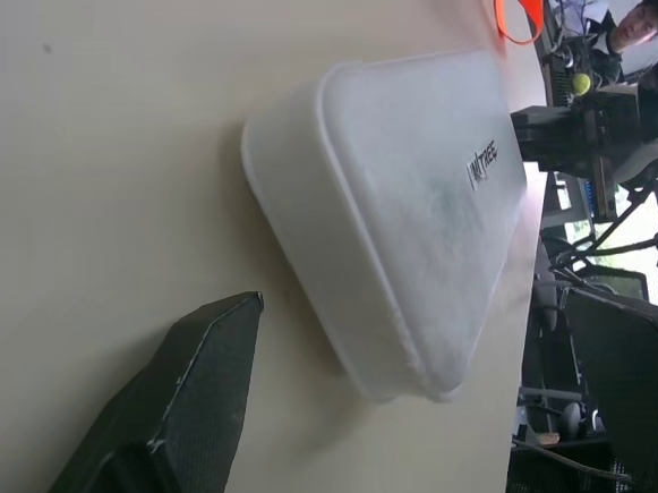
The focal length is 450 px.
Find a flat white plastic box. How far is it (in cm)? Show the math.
Pixel: (396, 215)
Opposite edges: (356, 62), (443, 400)
Size in pixels = √((443 - 356)² + (400 - 62)²) = 349 px
Actual size ≈ 8.1 cm
Distance = focal length × actual size / size in pixels = 450 × 8.1 / 349 = 10.4 cm
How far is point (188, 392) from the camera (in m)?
0.065
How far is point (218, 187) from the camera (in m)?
0.103
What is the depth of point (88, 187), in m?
0.080
